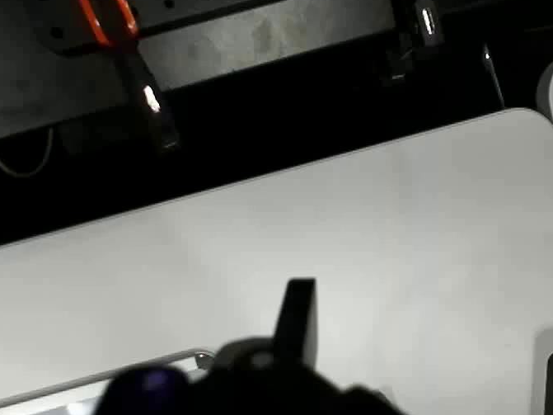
lens-to-point column 324, row 346 distance: 57.9 cm.
point column 417, row 222 depth estimate: 59.1 cm.
point column 253, row 360 compared to point column 375, row 260, nearer: Point column 253, row 360.
Distance (point column 253, row 360, point column 417, row 222): 49.7 cm.
point column 375, row 260 distance from point column 527, row 128: 21.3 cm.
lens-to-point column 527, row 128 distance: 60.6 cm.
